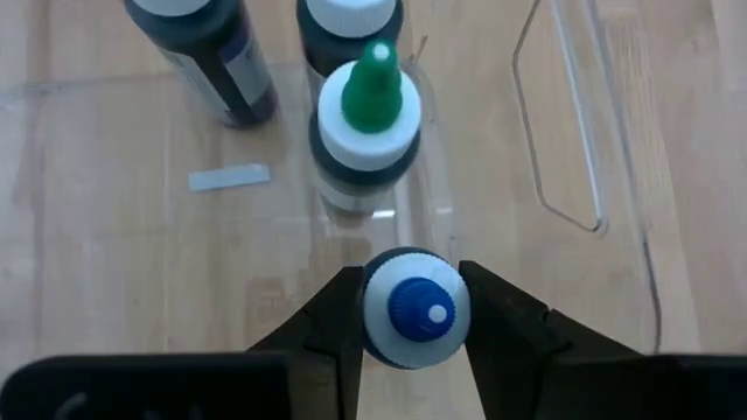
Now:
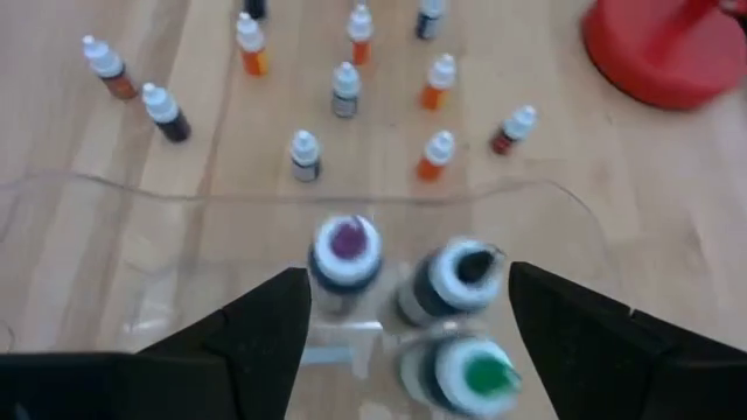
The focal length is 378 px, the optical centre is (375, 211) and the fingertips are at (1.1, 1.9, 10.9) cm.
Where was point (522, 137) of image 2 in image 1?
out of view
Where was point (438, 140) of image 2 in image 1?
out of view
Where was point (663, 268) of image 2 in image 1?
[655, 51]
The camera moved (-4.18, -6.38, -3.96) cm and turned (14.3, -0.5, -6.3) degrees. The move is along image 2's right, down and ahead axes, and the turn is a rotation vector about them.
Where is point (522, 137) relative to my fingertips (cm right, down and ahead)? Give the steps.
Match in image 1: out of view, so can't triangulate
Depth ~ 27.6 cm
Right of the camera = (x - centre x) * depth / focal length = (522 - 375) * 27.6 / 378 = 10.7 cm
Down from the camera = (y - centre y) * depth / focal length = (137 - 211) * 27.6 / 378 = -5.4 cm
From the fingertips = (right, down, depth) - fingertips = (10.7, -5.4, 27.6) - (1.1, 1.9, 10.9) = (9.6, -7.3, 16.7) cm
Is that point where the fingertips would close? no
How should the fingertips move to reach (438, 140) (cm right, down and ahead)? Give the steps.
Match in image 1: out of view, so can't triangulate
Depth ~ 24.8 cm
Right of the camera = (x - centre x) * depth / focal length = (438 - 375) * 24.8 / 378 = 4.1 cm
Down from the camera = (y - centre y) * depth / focal length = (140 - 211) * 24.8 / 378 = -4.7 cm
From the fingertips = (right, down, depth) - fingertips = (4.1, -4.7, 24.8) - (1.1, 1.9, 10.9) = (3.0, -6.6, 13.9) cm
Is that point where the fingertips would close? no
